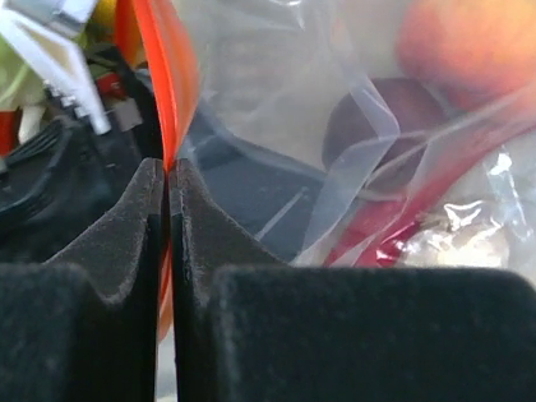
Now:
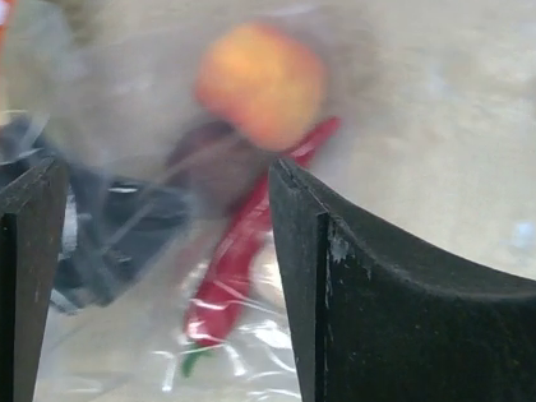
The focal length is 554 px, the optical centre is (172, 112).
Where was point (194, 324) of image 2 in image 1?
hidden
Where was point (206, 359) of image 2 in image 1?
hidden
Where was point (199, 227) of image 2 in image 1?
[354, 181]
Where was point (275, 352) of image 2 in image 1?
hidden
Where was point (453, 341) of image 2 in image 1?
on the gripper
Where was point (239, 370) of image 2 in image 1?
hidden
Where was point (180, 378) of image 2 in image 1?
hidden
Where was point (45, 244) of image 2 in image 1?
on the gripper
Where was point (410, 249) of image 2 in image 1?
on the gripper
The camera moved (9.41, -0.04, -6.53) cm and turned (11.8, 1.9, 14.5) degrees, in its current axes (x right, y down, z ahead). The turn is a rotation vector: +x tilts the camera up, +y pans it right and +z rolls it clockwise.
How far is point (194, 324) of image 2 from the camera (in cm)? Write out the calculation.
Same point in image 1: hidden, so can't triangulate
Estimated depth ≈ 34.2 cm
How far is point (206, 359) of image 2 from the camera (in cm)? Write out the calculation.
Same point in image 1: hidden, so can't triangulate
Estimated depth ≈ 37.1 cm
